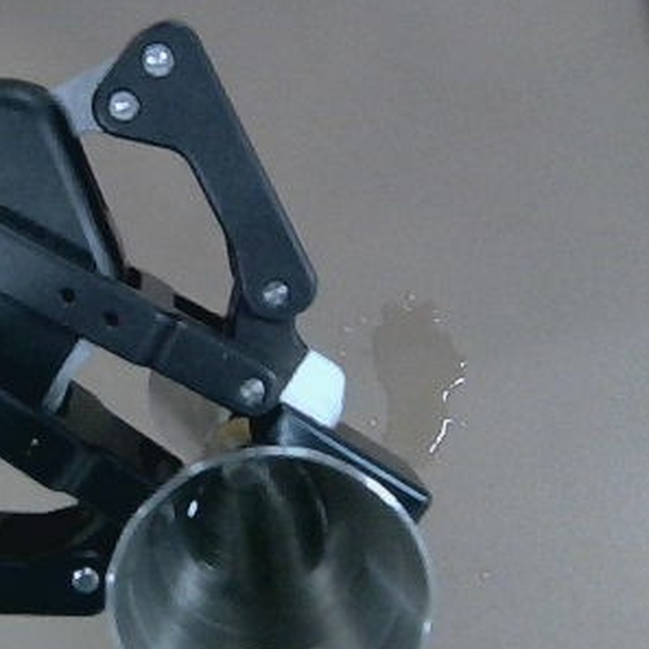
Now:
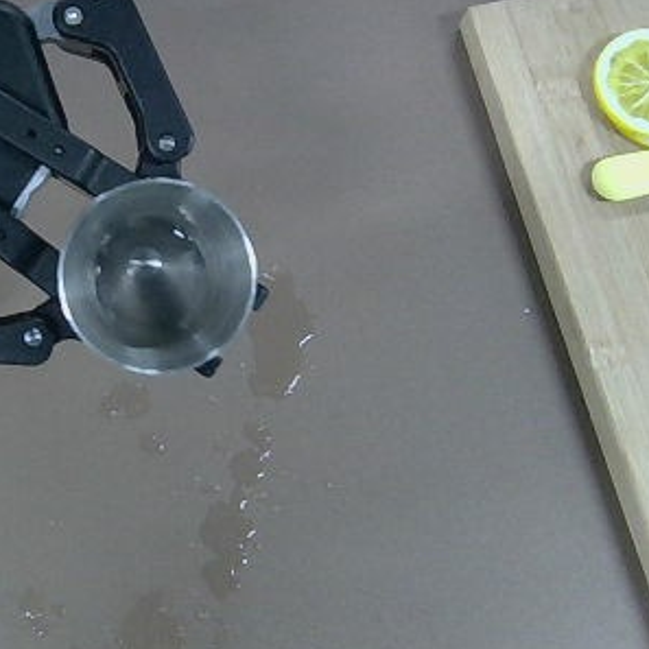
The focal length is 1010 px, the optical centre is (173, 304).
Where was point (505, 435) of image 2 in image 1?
out of view
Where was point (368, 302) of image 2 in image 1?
[534, 338]
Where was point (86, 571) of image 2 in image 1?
out of view
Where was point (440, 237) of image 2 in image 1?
[630, 248]
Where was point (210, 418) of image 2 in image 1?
hidden
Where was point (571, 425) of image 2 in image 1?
out of view
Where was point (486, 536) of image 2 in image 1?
out of view
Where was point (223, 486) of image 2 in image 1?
hidden
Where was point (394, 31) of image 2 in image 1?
out of view
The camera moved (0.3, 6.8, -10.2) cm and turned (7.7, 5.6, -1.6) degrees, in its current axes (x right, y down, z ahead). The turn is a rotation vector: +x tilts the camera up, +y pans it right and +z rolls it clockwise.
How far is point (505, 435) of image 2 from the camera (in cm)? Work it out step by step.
In image 1: out of view, so can't triangulate
Estimated depth ≈ 47.5 cm
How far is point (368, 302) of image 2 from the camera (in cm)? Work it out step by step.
In image 1: (534, 338)
Lens distortion: small
Corrected for the turn = (534, 338) rotated by (-7.7, -5.6, 1.6) degrees = (427, 481)
Disparity in y = 481 − 302 = 179 px
Pixels from centre = 481 − 304 = 177 px
Depth = (focal length × move down − pixels from centre × move ahead) ÷ disparity = (1010 × 6.8 − 177 × (-10.2)) ÷ 179 = (6868 − (-1805.4)) ÷ 179 = 8673.4 ÷ 179 = 48.5 cm
